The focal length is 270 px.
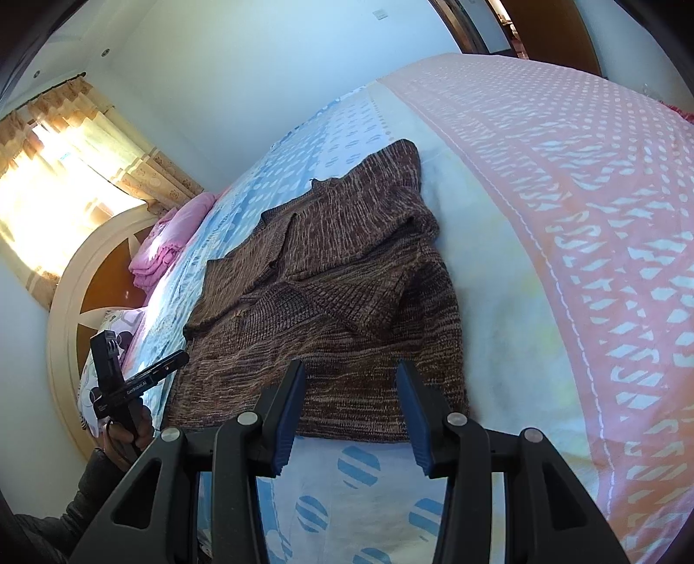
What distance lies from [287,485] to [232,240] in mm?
538

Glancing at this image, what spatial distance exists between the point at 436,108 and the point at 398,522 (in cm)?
53.0

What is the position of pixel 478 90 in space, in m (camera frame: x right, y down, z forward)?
(0.224, -0.362, 0.316)

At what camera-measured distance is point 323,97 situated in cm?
170.8

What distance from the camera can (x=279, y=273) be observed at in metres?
0.298

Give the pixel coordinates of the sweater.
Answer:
(338,278)

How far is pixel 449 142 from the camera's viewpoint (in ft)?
0.875

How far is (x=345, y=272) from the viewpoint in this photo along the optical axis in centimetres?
23.3

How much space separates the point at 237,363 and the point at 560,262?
284mm

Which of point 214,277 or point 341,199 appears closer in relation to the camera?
point 341,199

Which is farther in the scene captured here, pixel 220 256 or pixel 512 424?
pixel 220 256

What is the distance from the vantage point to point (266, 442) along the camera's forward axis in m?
0.068

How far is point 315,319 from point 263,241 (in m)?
0.222

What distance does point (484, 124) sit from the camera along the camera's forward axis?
9.70 inches

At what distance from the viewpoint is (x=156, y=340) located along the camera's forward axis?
546 mm

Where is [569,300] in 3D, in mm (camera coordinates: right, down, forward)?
(122, 0, 111)

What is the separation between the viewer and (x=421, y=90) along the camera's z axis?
1.543 ft

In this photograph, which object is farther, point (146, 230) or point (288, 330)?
point (146, 230)

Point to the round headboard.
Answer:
[65,325]
